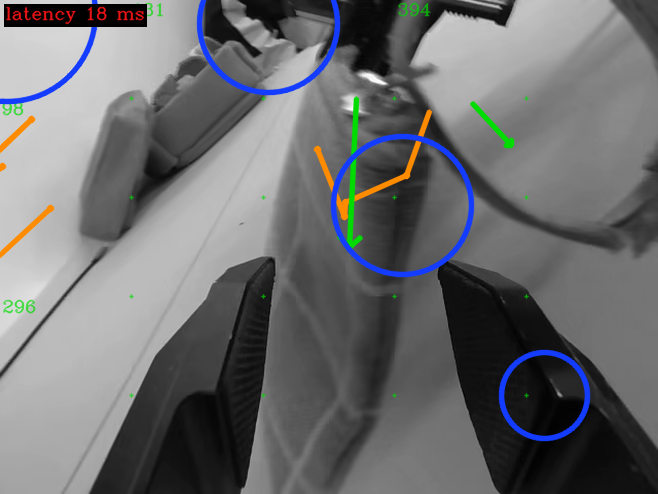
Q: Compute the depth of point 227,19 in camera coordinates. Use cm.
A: About 89.1 cm
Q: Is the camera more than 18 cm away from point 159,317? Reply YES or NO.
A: YES
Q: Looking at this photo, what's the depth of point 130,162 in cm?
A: About 52.9 cm
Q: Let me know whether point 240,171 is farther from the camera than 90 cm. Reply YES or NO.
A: NO
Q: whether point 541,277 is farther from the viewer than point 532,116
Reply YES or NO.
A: NO
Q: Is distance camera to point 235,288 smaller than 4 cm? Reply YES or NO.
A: NO
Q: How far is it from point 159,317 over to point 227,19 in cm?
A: About 81.3 cm
